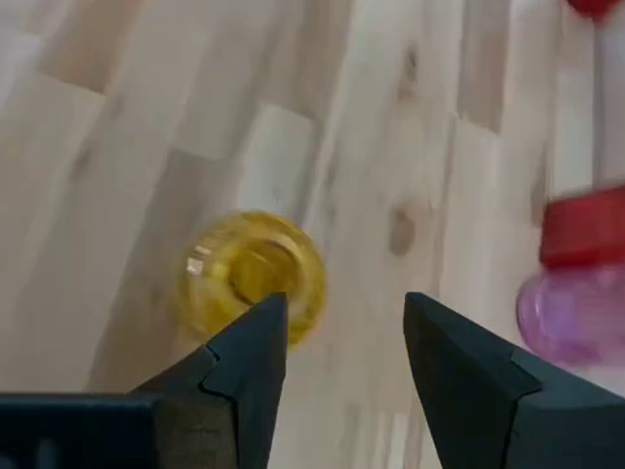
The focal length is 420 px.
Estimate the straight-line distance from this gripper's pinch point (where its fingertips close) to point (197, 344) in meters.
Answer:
0.140

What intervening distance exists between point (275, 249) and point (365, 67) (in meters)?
0.201

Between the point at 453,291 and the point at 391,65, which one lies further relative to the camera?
the point at 391,65

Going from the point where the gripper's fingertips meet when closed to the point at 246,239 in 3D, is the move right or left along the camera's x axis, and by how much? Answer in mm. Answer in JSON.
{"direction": "left", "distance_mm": 34}

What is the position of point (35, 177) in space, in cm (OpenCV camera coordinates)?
(-14.6, -3.0, 22.1)

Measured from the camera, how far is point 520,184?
0.314 m

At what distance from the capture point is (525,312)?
0.277 metres

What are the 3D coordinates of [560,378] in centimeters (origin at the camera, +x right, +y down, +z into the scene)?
(3.8, 2.2, 6.3)

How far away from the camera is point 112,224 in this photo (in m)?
0.226

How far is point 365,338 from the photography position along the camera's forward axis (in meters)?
0.251

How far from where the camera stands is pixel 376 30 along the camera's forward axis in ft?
1.020

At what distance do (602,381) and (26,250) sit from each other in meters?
0.371

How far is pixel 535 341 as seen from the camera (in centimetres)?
27.2

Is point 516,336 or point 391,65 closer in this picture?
point 516,336

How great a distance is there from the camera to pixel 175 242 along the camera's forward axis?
0.233 m

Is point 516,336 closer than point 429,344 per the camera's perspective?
No

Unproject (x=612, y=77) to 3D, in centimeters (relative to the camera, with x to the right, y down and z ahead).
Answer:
(27.0, -14.1, 37.5)

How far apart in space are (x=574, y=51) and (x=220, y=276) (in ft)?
1.273

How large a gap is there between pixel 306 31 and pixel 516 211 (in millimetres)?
197

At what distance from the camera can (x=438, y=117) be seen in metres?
0.308

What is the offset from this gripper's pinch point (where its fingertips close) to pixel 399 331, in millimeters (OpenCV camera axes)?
(43, 40, 149)

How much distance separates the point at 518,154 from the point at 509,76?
69 millimetres

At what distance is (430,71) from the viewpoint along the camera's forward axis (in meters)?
0.316

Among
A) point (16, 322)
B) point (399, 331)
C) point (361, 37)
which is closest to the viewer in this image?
point (16, 322)

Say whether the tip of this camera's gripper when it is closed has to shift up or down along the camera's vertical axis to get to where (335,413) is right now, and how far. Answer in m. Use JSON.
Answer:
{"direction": "down", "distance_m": 0.081}

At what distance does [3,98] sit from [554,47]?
1.343 feet

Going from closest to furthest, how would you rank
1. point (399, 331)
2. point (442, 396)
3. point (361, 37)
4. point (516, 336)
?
1. point (442, 396)
2. point (399, 331)
3. point (516, 336)
4. point (361, 37)
